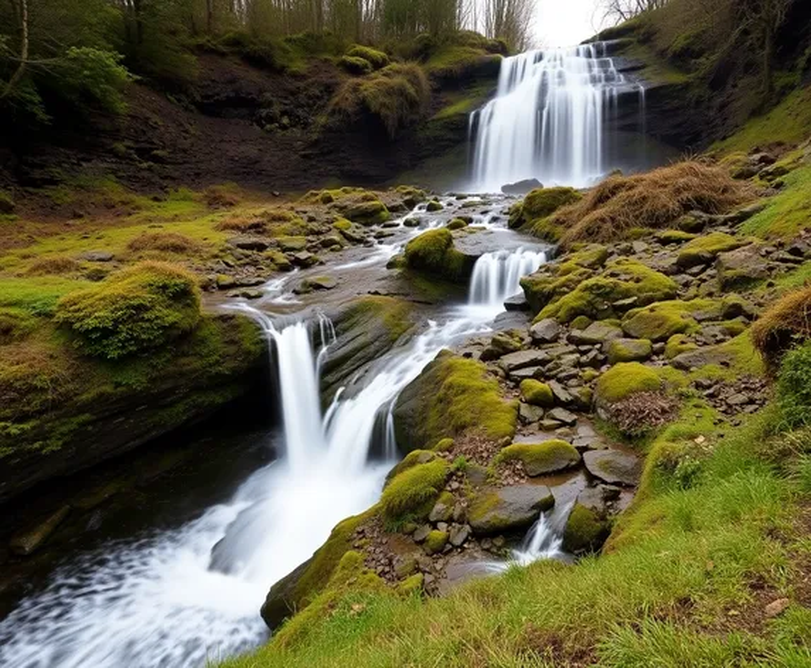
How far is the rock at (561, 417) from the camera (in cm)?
580.1
